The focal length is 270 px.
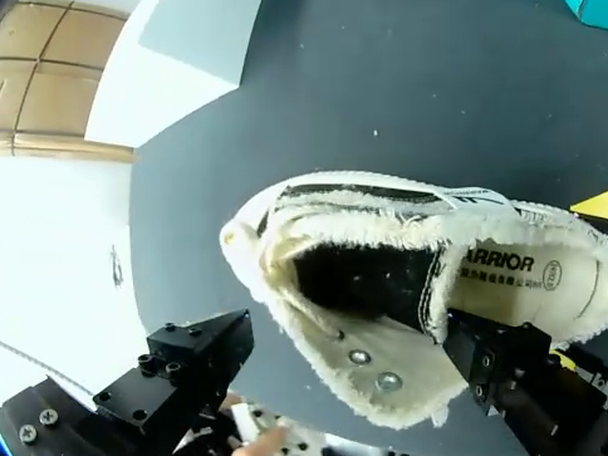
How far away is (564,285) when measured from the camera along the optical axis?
0.087 metres

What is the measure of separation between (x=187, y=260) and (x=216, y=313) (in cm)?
8.6

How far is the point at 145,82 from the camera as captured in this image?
23.6 cm

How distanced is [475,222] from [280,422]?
1.568 m

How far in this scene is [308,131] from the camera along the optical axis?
217 mm

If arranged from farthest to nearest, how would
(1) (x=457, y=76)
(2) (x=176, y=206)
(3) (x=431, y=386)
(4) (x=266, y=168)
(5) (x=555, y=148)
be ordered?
(2) (x=176, y=206) > (4) (x=266, y=168) > (1) (x=457, y=76) > (5) (x=555, y=148) > (3) (x=431, y=386)

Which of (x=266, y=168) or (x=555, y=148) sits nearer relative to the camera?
(x=555, y=148)

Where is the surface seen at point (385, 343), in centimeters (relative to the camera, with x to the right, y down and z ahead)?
(3.6, 5.4, 11.1)

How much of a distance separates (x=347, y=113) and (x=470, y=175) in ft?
0.348

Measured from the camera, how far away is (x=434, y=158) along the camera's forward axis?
0.156 meters

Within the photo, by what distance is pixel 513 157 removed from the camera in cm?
12.4

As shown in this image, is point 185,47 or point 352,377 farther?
point 185,47

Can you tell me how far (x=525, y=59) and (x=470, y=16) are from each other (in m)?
0.059

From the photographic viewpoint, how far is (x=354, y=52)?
0.624 feet

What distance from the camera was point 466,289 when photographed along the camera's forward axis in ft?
0.398

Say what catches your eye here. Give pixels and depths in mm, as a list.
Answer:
- tongue (369, 358): 102 mm

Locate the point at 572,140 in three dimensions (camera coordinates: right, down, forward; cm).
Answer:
(16.7, -5.8, 9.6)

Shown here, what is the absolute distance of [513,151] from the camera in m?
0.124
